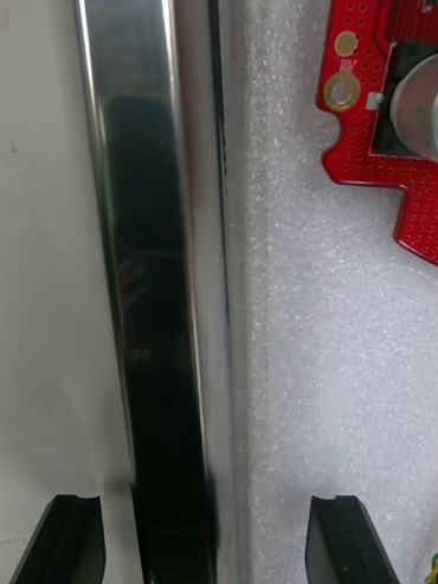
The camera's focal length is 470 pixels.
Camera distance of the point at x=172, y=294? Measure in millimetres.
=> Somewhere near 65 mm.
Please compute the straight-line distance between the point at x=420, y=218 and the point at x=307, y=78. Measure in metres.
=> 0.032 m or so.
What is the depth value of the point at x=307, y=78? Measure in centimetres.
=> It's roughly 7.9 cm from the lens.
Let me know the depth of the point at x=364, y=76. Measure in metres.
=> Estimated at 0.073 m.
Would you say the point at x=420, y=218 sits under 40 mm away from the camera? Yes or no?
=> No
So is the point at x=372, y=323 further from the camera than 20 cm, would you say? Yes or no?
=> No
